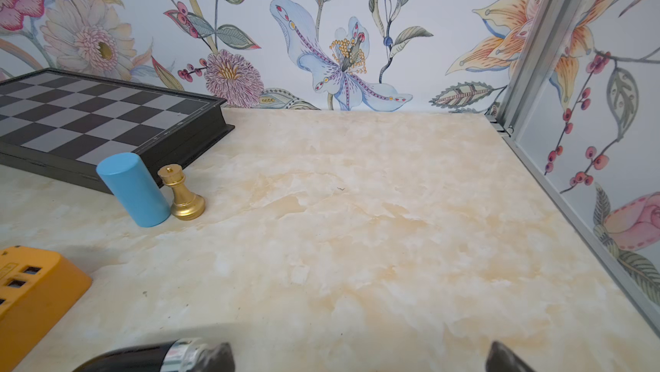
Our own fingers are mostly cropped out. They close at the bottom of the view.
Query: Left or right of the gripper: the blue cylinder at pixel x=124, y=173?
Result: left
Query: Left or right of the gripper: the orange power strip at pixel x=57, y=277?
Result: left
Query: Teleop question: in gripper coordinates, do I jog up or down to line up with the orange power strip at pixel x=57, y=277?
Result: down
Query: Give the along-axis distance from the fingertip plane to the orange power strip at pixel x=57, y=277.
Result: around 7.6 cm
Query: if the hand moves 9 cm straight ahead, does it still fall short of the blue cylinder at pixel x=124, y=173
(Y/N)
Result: Y
